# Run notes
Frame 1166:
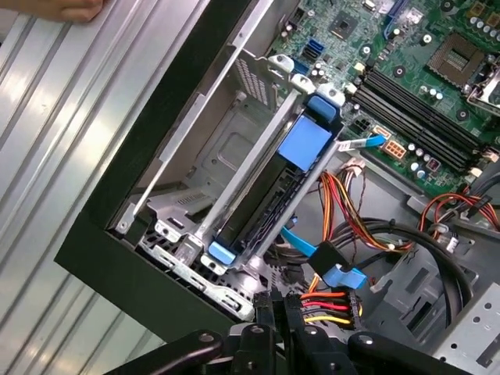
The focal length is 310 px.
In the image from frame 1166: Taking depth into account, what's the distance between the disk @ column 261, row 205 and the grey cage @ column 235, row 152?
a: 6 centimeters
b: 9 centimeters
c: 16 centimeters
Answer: c: 16 centimeters
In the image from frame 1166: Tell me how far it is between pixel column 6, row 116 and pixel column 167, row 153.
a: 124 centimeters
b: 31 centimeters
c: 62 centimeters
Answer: b: 31 centimeters
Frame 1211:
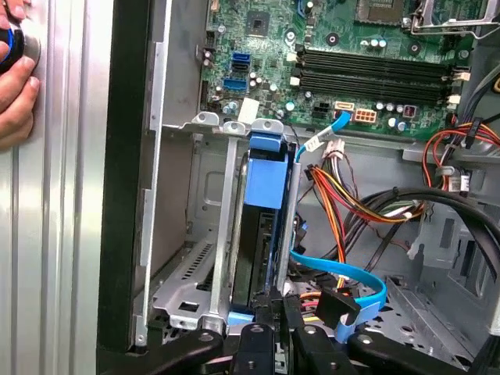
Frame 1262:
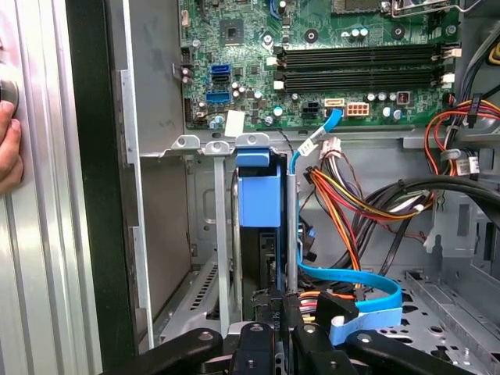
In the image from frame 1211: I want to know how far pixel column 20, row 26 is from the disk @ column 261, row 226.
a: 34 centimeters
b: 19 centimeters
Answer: a: 34 centimeters
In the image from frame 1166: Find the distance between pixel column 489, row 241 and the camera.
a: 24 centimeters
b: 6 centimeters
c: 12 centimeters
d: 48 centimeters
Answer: a: 24 centimeters
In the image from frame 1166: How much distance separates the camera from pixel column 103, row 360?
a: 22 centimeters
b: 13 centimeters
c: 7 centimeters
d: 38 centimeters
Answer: d: 38 centimeters
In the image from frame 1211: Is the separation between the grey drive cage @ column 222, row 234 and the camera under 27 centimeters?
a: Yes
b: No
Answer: a: Yes
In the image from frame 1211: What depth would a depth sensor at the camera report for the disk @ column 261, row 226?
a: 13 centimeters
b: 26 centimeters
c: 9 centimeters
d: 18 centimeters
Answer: d: 18 centimeters
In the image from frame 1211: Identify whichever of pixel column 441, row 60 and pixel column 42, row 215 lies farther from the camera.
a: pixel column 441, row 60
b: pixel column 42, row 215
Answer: b: pixel column 42, row 215
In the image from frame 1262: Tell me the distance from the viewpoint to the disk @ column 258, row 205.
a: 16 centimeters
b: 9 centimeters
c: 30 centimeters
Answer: a: 16 centimeters
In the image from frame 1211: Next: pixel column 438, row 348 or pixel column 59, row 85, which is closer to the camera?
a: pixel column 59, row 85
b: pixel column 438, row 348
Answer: b: pixel column 438, row 348
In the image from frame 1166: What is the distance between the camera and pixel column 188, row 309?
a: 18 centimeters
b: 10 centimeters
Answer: a: 18 centimeters
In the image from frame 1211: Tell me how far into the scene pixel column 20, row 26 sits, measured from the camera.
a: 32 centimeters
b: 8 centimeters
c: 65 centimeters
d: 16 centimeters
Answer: a: 32 centimeters
